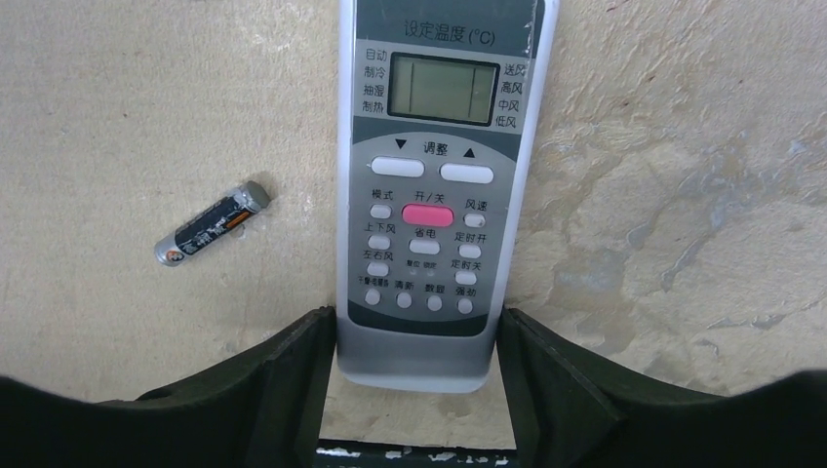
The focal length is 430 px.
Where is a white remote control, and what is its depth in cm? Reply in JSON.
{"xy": [443, 58], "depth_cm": 10.4}
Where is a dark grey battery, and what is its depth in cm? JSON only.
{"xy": [248, 199], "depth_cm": 13.1}
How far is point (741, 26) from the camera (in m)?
0.115
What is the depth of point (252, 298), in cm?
15.5
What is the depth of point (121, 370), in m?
0.172
